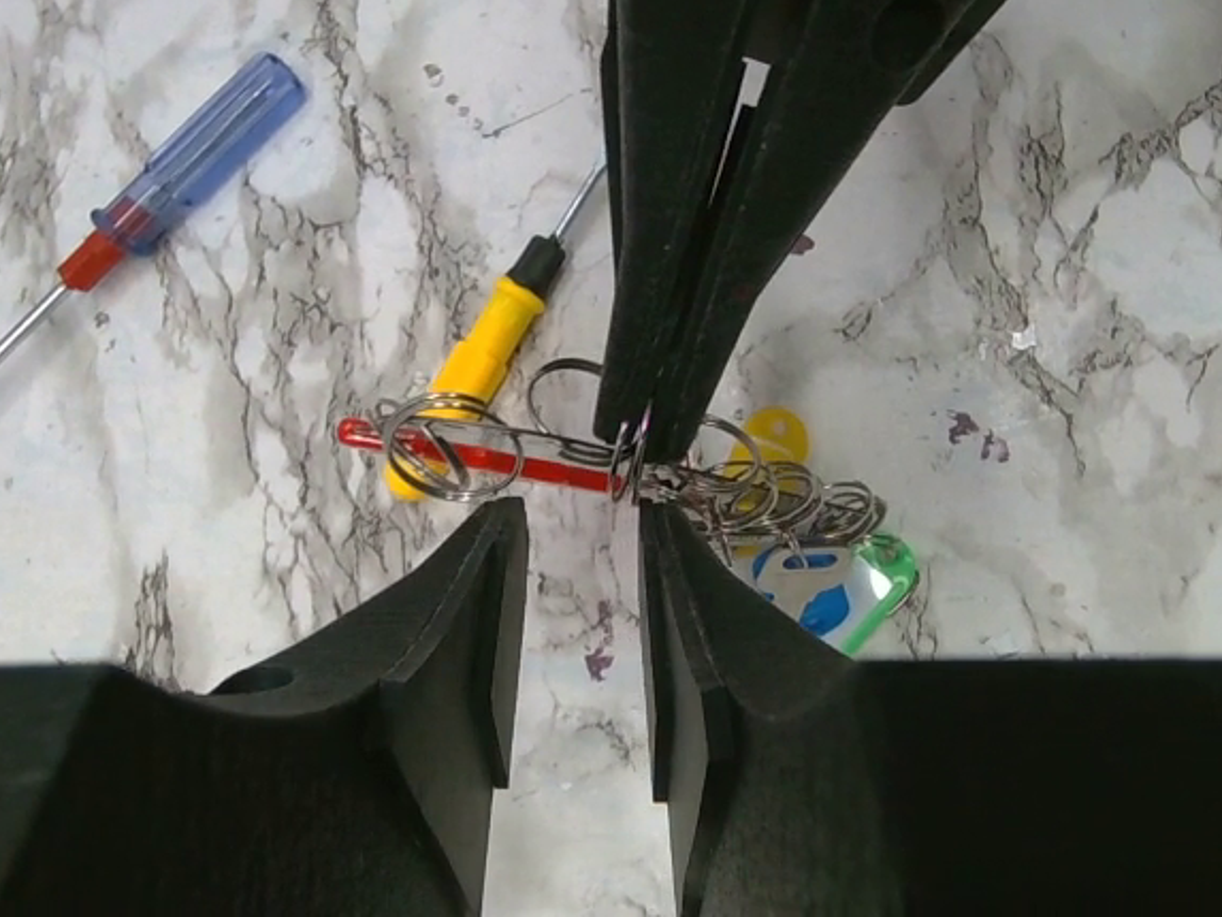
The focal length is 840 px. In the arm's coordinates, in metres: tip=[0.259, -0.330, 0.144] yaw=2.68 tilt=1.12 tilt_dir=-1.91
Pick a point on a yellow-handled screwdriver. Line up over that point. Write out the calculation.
Yellow-handled screwdriver: pixel (476, 363)
Going straight down, the gripper lands at: (695, 562)
Error right in the picture ≈ -0.070 m
Error up in the picture ≈ 0.066 m
Picture right, in the arm's axes = (cos(yaw), sin(yaw)) = (cos(2.68), sin(2.68)) = (-0.895, 0.445)
Picture up, in the arm's axes = (-sin(yaw), cos(yaw)) = (-0.445, -0.895)
Move = error right × picture right + error up × picture up = -0.070 × (-0.895, 0.445) + 0.066 × (-0.445, -0.895) = (0.033, -0.090) m
New position = tip + move = (0.259, -0.330) + (0.033, -0.090) = (0.292, -0.420) m
Length of the move = √(0.033² + (-0.090)²) = 0.096 m
Lined up already (within 0.02 m)? 0.096 ≥ 0.02, so no
